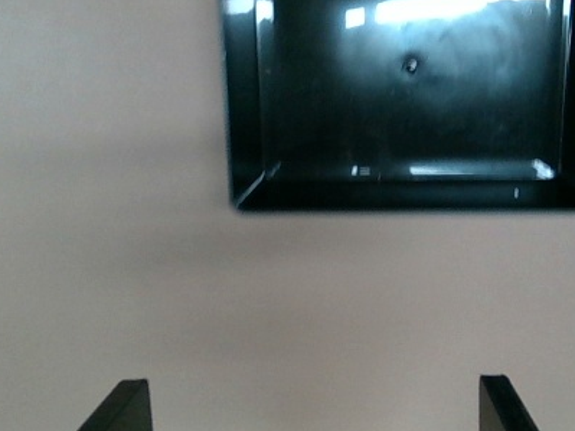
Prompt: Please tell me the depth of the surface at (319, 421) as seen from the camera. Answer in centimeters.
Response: It's roughly 65.6 cm from the lens.

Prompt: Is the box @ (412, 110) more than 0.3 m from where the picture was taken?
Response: Yes.

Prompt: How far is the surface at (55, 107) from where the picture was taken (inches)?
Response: Estimated at 23.7 in.

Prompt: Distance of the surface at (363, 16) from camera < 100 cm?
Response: Yes.

